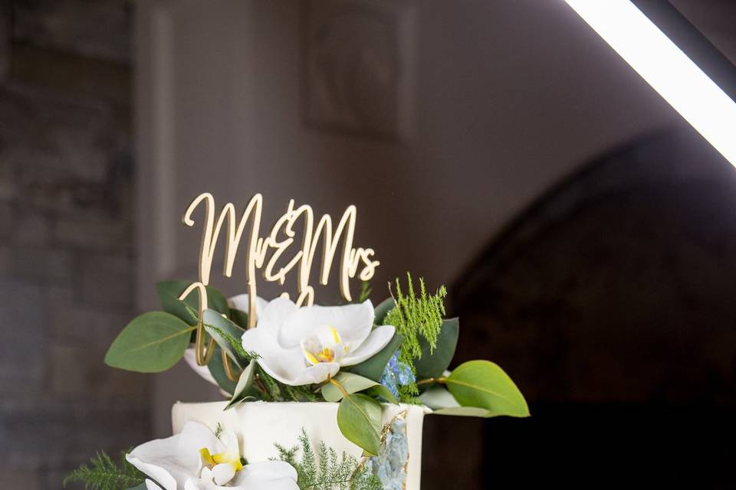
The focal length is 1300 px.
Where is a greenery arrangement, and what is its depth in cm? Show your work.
Location: (350, 384)
Edges: (117, 338), (516, 387)
Size in the image = √((516 - 117)² + (387 - 338)²) = 402 px
Real size ≈ 25.3 cm
Depth = focal length × real size / size in the image = 1300 × 25.3 / 402 = 81.8 cm
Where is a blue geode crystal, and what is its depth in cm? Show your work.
Location: (396, 374)
Edges: (394, 396), (398, 351)
Size in the image = √((398 - 394)² + (396 - 351)²) = 45 px
Real size ≈ 2.8 cm
Depth = focal length × real size / size in the image = 1300 × 2.8 / 45 = 80.9 cm
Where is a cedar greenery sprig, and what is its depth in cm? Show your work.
Location: (415, 323)
Edges: (408, 400), (420, 279)
Size in the image = √((420 - 408)² + (400 - 279)²) = 122 px
Real size ≈ 7.7 cm
Depth = focal length × real size / size in the image = 1300 × 7.7 / 122 = 82.0 cm
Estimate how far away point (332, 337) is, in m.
0.782
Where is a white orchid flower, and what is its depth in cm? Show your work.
Location: (314, 339)
Edges: (244, 347), (394, 330)
Size in the image = √((394 - 244)² + (347 - 330)²) = 151 px
Real size ≈ 9.1 cm
Depth = focal length × real size / size in the image = 1300 × 9.1 / 151 = 78.3 cm
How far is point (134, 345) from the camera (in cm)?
82.3
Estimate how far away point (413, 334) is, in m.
0.817
